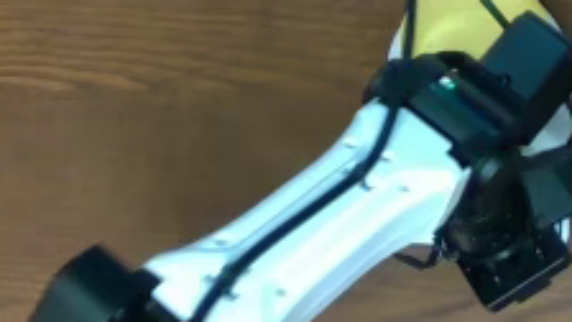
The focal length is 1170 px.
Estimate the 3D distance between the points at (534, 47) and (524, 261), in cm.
14.8
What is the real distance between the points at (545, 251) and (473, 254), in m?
0.04
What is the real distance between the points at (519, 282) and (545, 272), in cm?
1.7
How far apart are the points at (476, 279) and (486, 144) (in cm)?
18.2
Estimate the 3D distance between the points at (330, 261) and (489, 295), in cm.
24.9
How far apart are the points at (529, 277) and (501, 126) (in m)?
0.16
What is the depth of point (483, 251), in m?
0.73
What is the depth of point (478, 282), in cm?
74.7
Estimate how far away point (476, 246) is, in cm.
72.6
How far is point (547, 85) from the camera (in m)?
0.69
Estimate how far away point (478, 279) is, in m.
0.75
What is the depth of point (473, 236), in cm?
71.4
